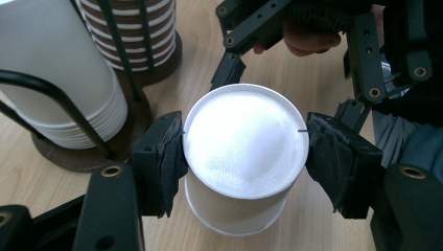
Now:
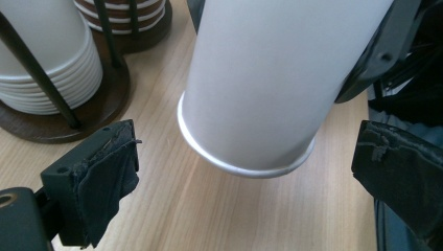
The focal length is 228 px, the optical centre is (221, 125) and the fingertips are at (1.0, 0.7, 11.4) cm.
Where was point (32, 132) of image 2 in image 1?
[76, 164]
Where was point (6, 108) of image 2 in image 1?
[55, 146]
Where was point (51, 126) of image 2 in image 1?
[90, 158]
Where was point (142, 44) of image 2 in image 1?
[158, 76]
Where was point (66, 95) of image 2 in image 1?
[100, 132]
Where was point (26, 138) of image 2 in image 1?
[71, 169]
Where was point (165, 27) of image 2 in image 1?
[176, 59]
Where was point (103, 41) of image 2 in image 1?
[125, 78]
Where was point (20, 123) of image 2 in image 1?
[66, 158]
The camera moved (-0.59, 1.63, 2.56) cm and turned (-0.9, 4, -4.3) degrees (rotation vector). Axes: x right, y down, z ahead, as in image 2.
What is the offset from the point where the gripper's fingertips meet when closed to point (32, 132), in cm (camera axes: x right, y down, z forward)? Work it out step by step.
In image 1: (76, 164)
Lens distortion: small
Without the rotation = (76, 164) rotated by (0.9, -4, 4.3) degrees = (50, 150)
Parallax in x = 50 - 32 = 18 px
Pixels from centre = 50 - 221 = -171 px
Depth = (focal length * move right - pixels from centre * move ahead) / parallax = (228 * (-0.59) - (-171) * 2.56) / 18 = (-134.52 - (-437.76)) / 18 = 303.24 / 18 = 16.8 cm
Right of the camera: about -14.1 cm
Down from the camera: about 0.5 cm
From the fingertips = (right, down, depth) - fingertips = (-14.1, 0.5, 16.8) - (1.0, 0.7, 11.4) = (-15.1, -0.2, 5.4) cm
Is that point where the fingertips would close? no
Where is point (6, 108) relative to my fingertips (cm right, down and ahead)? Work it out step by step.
In image 1: (55, 146)
Lens distortion: small
Without the rotation = (55, 146) rotated by (0.9, -4, 4.3) degrees = (28, 130)
Parallax in x = 28 - 6 = 22 px
Pixels from centre = 28 - 221 = -193 px
Depth = (focal length * move right - pixels from centre * move ahead) / parallax = (228 * (-0.59) - (-193) * 2.56) / 22 = (-134.52 - (-494.08)) / 22 = 359.56 / 22 = 16.3 cm
Right of the camera: about -15.5 cm
Down from the camera: about -1.3 cm
From the fingertips = (right, down, depth) - fingertips = (-15.5, -1.3, 16.3) - (1.0, 0.7, 11.4) = (-16.5, -2.0, 4.9) cm
Is that point where the fingertips would close? no
